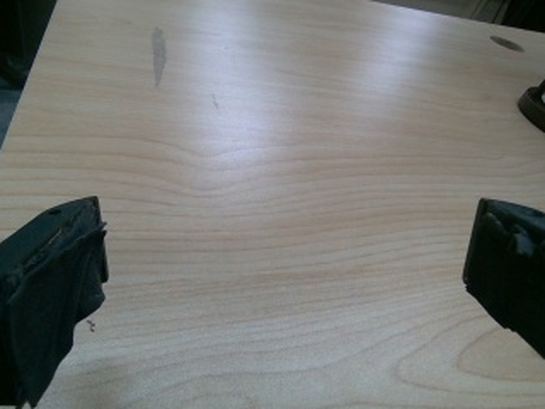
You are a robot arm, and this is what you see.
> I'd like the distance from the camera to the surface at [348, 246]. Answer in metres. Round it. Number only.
0.17
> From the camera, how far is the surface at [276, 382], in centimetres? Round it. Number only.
12
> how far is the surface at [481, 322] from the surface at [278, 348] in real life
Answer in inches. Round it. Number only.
4
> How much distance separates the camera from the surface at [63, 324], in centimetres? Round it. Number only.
7
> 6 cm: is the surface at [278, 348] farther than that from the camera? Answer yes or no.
yes
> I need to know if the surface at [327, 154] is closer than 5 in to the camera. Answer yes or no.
no
